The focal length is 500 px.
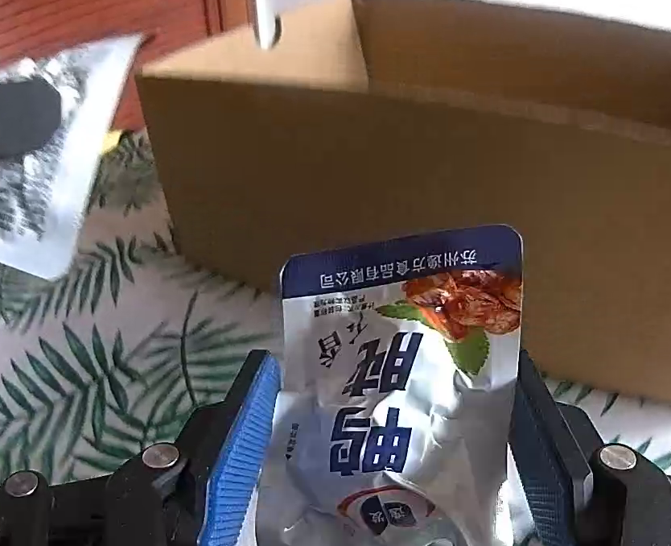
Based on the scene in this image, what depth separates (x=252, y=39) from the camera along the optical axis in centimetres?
28.4

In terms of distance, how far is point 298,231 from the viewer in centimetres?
22.3

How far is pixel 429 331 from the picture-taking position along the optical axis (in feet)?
0.358

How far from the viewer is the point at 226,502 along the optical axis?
0.079 m

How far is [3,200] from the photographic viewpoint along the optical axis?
0.352 feet

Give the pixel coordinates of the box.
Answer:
(481, 215)

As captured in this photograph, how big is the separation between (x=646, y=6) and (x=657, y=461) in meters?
1.912

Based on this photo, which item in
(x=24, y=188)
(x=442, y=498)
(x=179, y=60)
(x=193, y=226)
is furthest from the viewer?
(x=193, y=226)

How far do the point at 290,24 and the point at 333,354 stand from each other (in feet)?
0.887

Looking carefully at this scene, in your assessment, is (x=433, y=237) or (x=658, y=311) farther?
(x=658, y=311)

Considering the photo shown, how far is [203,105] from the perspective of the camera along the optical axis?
204mm

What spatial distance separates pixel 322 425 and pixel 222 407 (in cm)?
2.2

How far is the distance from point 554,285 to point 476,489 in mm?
105

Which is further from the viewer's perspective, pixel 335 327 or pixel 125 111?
pixel 125 111

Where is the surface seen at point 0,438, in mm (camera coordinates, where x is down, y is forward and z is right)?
(84, 196, -168)

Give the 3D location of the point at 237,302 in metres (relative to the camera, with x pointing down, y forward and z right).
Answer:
(0.016, 0.264, -0.053)

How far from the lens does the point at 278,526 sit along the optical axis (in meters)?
0.100

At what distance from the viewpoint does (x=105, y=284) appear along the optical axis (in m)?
0.285
